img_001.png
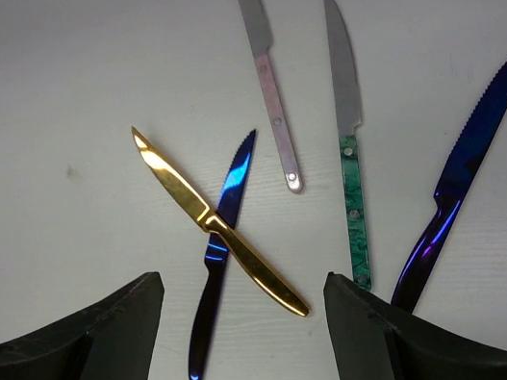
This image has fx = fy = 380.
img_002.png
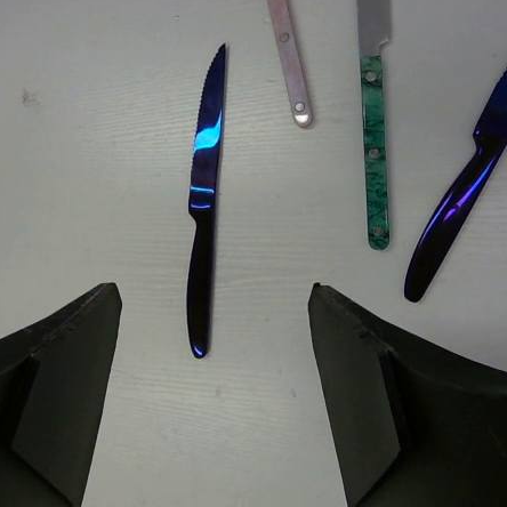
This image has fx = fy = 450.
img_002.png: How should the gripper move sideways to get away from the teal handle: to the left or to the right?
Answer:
Left.
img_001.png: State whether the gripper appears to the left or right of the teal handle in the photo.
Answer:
Left.
